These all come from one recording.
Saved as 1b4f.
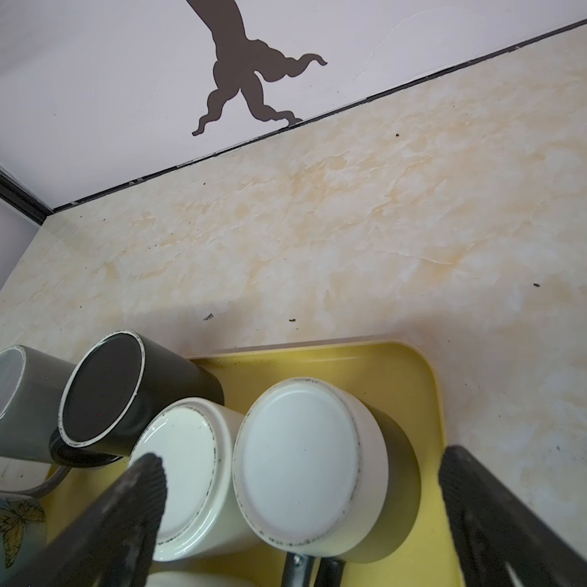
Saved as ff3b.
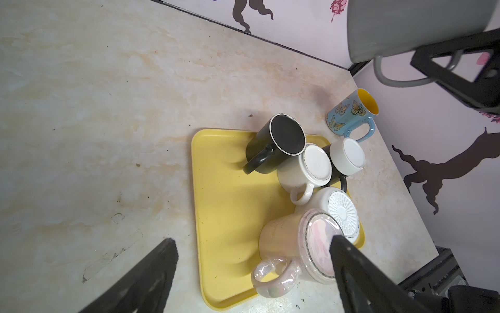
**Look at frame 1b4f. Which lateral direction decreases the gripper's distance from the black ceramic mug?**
left

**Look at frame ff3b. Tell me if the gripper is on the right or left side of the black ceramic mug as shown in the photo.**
left

